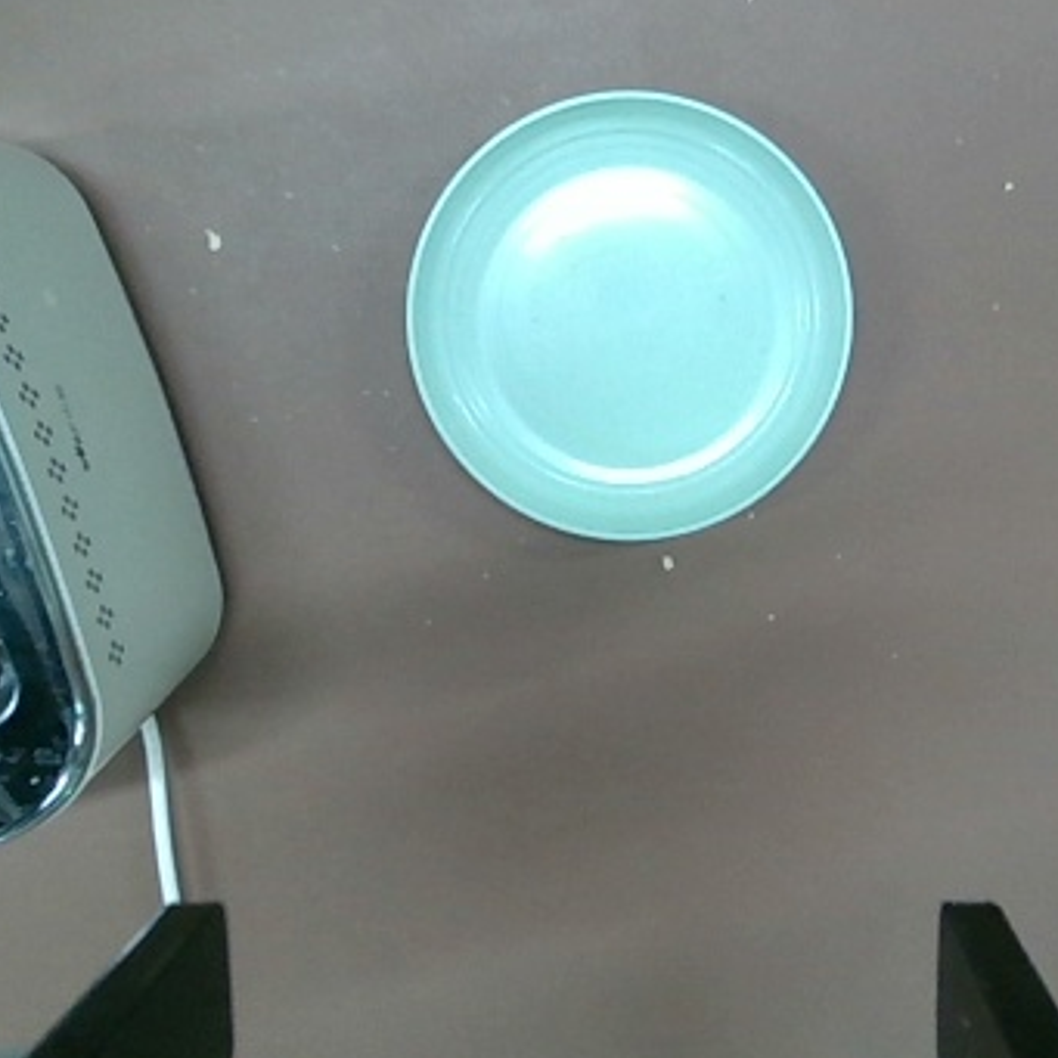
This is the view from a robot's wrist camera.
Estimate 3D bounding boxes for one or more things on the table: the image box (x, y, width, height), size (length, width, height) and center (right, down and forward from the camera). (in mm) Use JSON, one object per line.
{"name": "blue plate", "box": [406, 93, 447, 447], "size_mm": [194, 192, 20], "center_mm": [46, -94, 542]}

